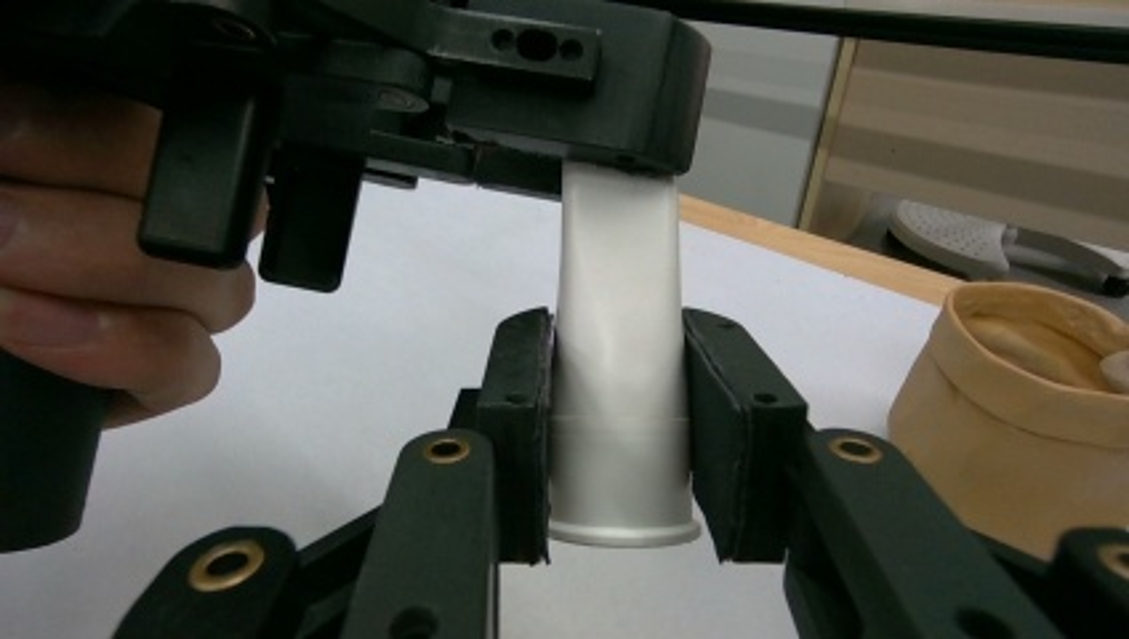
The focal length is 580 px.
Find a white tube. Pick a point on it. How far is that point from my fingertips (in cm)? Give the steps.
Where the fingertips would meet: pixel (609, 352), depth ≈ 11.2 cm
White tube: pixel (616, 424), depth ≈ 8.3 cm
Ahead = object depth − fingertip depth = 8.3 − 11.2 = -2.9 cm
Right of the fingertips ≈ -0.1 cm
Down from the fingertips ≈ 0.9 cm
Total distance = √(ahead² + right² + down²) = √((-2.9)² + (-0.1)² + 0.9²) = 3.0 cm
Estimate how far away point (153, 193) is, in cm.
8.8
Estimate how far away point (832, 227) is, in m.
1.65
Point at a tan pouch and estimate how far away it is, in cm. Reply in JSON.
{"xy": [1010, 414], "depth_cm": 18.9}
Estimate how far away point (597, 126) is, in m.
0.09
